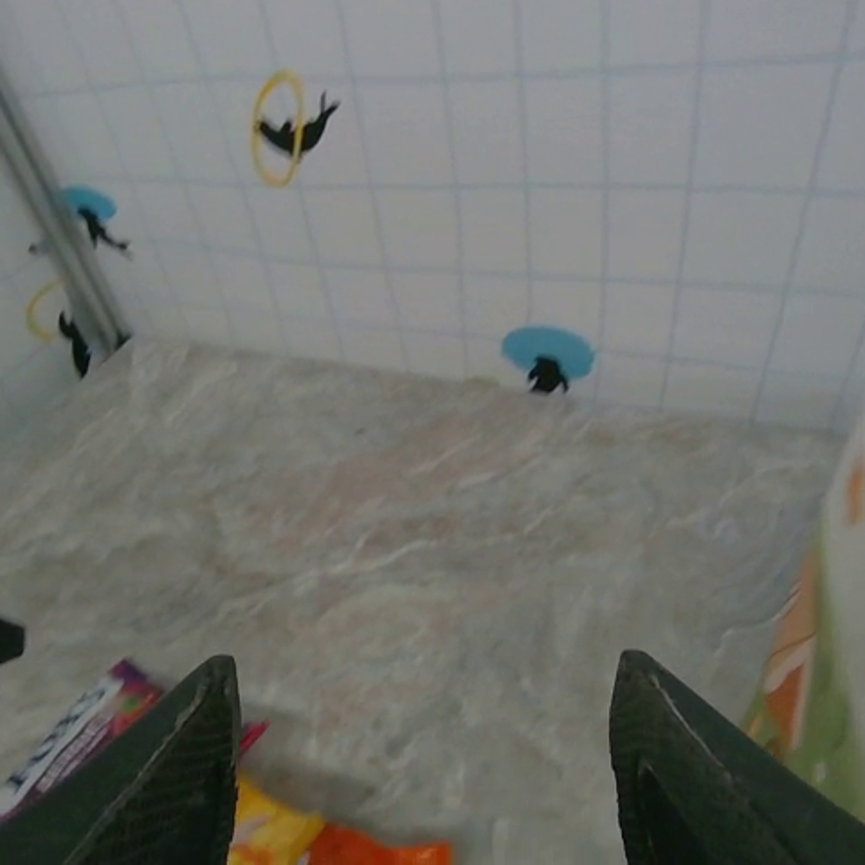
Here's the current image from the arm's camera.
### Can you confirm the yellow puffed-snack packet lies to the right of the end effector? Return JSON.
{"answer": false}

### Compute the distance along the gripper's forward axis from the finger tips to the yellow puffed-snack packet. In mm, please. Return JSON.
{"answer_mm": 152}

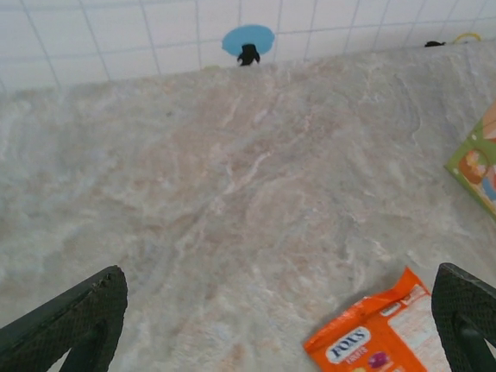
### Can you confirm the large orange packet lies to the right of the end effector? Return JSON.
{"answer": true}

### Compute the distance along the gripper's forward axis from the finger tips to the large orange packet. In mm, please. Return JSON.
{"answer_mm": 130}

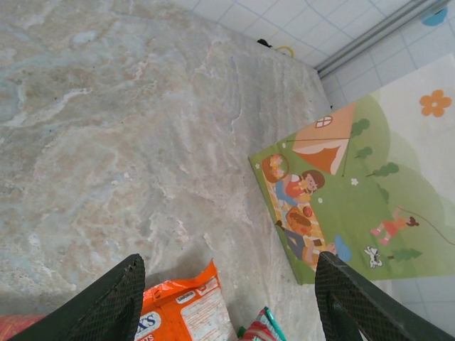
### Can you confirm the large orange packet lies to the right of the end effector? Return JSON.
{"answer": false}

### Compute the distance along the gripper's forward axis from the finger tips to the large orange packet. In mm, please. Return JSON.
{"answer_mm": 103}

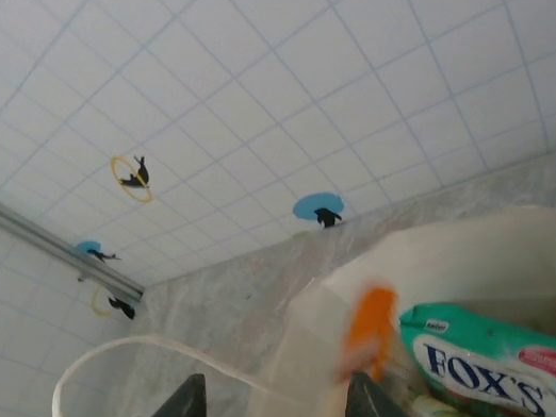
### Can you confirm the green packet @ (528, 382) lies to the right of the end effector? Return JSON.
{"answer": true}

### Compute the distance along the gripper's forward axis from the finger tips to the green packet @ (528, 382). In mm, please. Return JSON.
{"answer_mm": 84}

